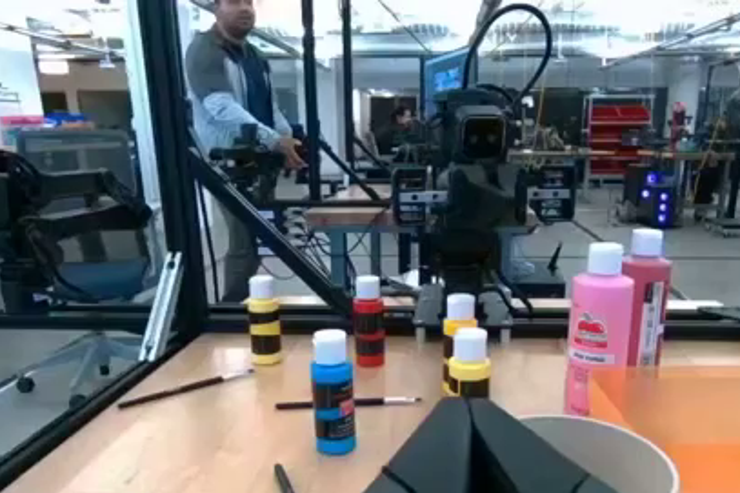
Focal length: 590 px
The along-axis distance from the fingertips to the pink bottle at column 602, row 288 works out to 0.364 m.
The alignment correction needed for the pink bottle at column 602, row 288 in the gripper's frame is 0.141 m to the right and 0.086 m down.
